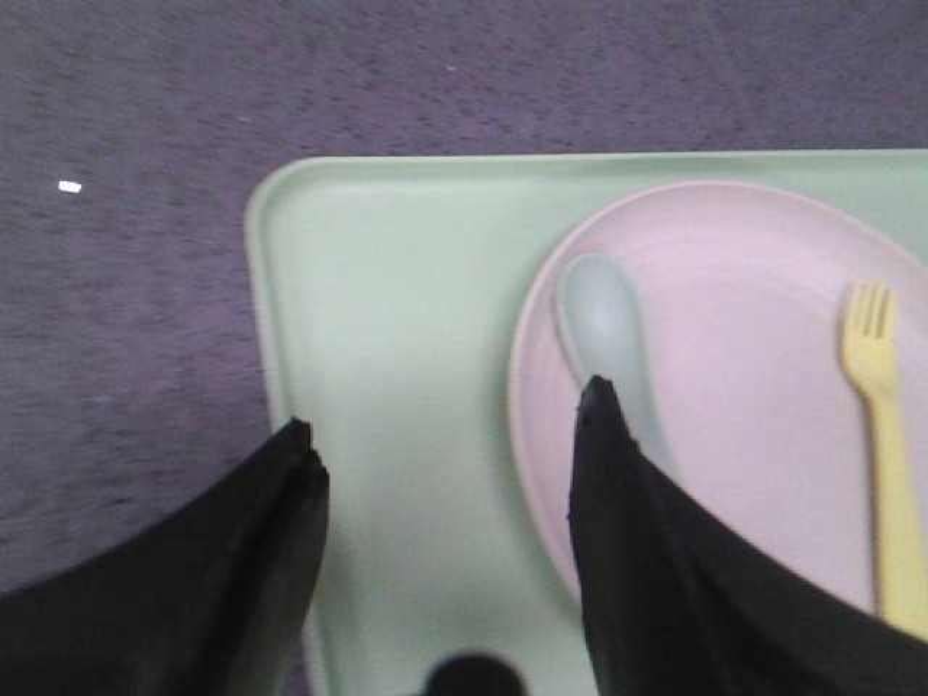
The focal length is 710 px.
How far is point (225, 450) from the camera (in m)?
0.245
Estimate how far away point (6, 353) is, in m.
0.243
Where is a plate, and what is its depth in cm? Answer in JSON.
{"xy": [743, 268], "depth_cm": 31.9}
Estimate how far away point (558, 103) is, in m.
0.344
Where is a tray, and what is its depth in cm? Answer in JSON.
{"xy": [395, 264], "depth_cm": 28.6}
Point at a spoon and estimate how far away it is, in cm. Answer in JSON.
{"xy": [601, 326], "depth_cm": 27.3}
